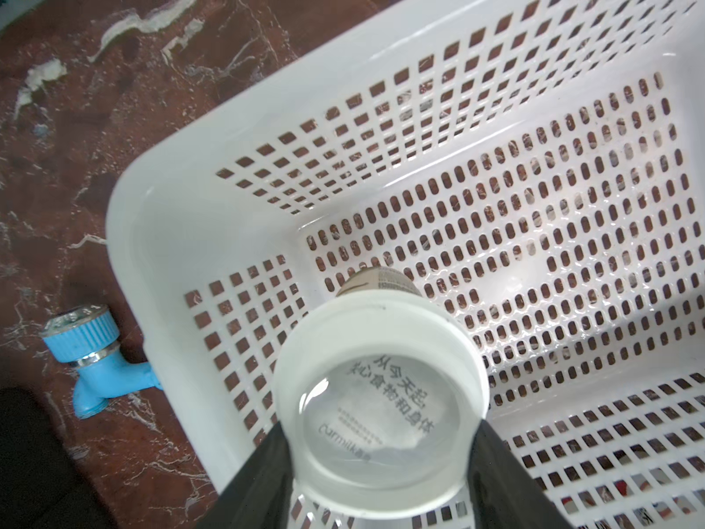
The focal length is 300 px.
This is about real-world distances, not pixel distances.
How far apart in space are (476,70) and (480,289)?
0.132m

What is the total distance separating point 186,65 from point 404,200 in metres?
0.177

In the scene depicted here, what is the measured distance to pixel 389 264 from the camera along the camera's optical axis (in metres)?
0.213

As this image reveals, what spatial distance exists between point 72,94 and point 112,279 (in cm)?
12.9

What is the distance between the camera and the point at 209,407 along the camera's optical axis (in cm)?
13.9

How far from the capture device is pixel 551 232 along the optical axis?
19.3 cm

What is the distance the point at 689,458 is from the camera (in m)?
0.151

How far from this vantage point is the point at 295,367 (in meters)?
0.086

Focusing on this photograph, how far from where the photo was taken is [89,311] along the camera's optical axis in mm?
238

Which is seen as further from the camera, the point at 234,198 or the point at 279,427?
the point at 234,198

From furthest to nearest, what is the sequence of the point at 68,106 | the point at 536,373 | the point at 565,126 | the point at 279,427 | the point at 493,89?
1. the point at 68,106
2. the point at 536,373
3. the point at 565,126
4. the point at 493,89
5. the point at 279,427

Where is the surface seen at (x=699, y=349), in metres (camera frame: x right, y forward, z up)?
(0.247, 0.188, -0.056)

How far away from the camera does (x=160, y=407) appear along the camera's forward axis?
0.887ft

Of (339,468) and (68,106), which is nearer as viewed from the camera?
(339,468)

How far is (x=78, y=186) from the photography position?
0.247m

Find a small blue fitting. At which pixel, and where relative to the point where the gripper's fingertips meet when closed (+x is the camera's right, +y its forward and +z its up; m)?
(94, 362), offset (-0.199, 0.143, -0.018)

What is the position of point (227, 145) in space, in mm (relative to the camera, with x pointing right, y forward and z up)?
(-48, 120, 43)

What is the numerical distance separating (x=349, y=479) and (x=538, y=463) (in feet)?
0.538
